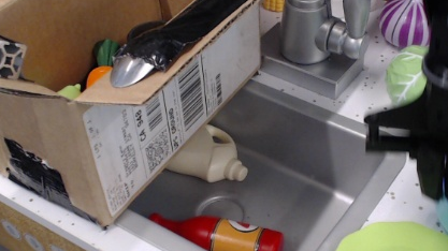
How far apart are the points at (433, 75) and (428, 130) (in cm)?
4.5
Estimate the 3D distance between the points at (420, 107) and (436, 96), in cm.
3.6
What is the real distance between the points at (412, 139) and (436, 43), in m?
0.078
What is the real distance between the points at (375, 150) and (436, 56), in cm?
8.3
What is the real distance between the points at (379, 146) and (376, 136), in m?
0.007
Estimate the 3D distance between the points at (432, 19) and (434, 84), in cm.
3.4
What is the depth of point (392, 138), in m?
0.409
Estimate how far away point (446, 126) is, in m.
0.380
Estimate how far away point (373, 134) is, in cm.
40.7
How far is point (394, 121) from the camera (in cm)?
39.3
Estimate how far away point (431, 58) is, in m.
0.356
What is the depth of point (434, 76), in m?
0.351
